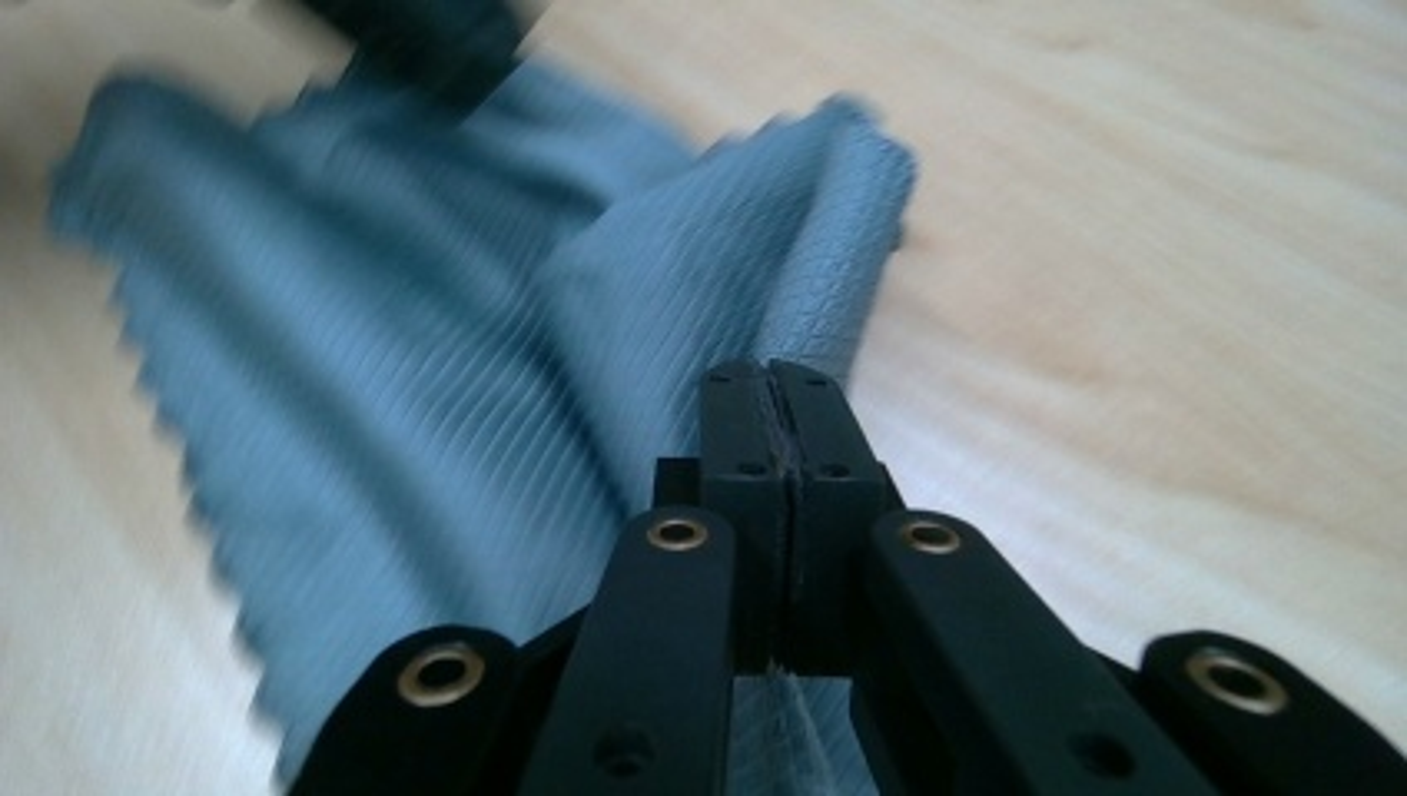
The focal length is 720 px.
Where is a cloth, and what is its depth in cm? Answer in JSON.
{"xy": [413, 363], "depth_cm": 14.7}
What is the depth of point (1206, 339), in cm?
16.7
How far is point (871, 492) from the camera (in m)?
0.079
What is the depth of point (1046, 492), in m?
0.148
